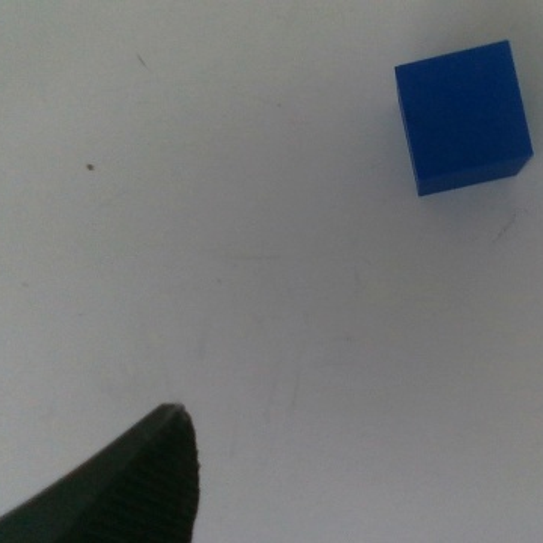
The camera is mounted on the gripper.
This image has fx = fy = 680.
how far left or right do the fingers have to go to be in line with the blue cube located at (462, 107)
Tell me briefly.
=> Looks like 1.3 in to the right.
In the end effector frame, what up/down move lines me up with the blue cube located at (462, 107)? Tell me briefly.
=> 1.5 in up relative to the gripper axis.
